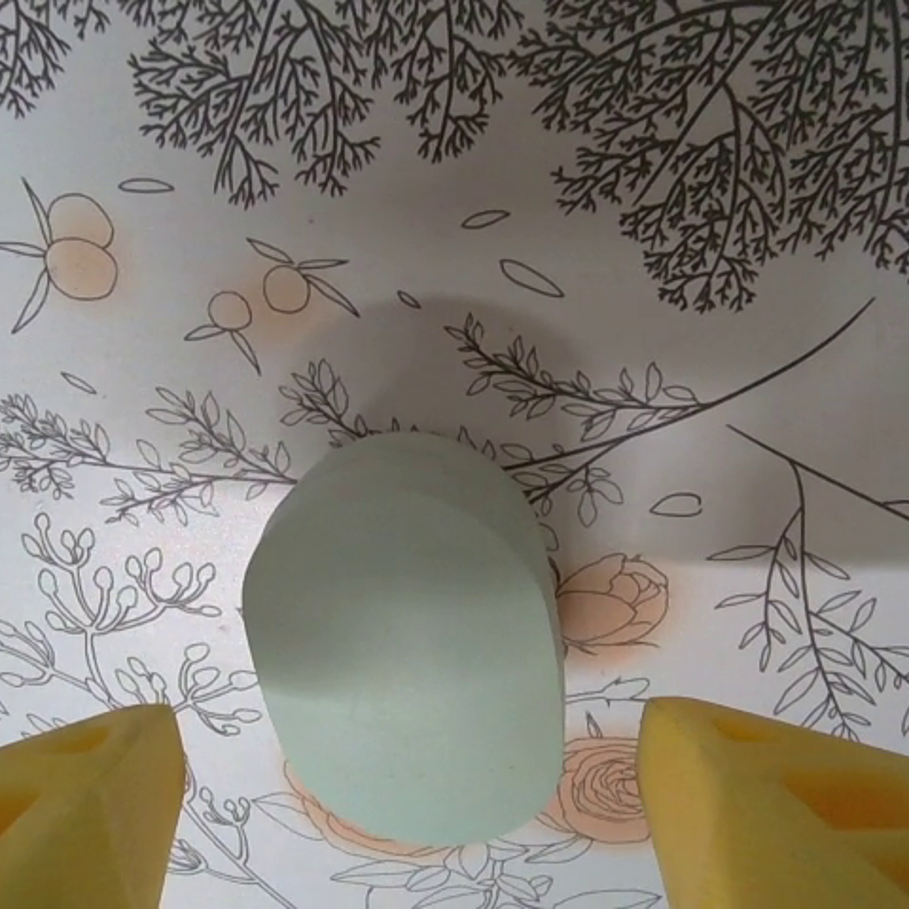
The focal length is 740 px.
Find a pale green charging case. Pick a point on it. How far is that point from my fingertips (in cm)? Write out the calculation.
Where the fingertips would meet: at (410, 735), depth ≈ 9.3 cm
Pale green charging case: at (406, 635), depth ≈ 8.9 cm
Forward = object depth − fingertip depth = 8.9 − 9.3 = -0.4 cm
Right of the fingertips ≈ -0.1 cm
Down from the fingertips ≈ -1.4 cm
Straight-line distance = √(forward² + right² + down²) = √((-0.4)² + (-0.1)² + (-1.4)²) = 1.5 cm
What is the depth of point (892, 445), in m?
0.097
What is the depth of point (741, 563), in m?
0.107
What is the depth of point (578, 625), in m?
0.116
